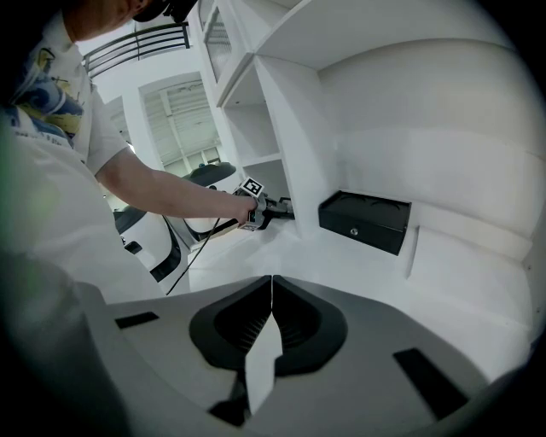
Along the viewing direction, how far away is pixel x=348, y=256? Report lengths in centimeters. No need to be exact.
The camera is 29cm from pixel x=348, y=256.

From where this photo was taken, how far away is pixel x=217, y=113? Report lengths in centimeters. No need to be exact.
110cm, roughly.

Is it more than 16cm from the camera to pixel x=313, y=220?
Yes

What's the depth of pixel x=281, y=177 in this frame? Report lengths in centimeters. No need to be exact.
I'd estimate 61cm.

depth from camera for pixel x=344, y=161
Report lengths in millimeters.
Its depth is about 384mm.

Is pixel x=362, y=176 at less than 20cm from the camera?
No

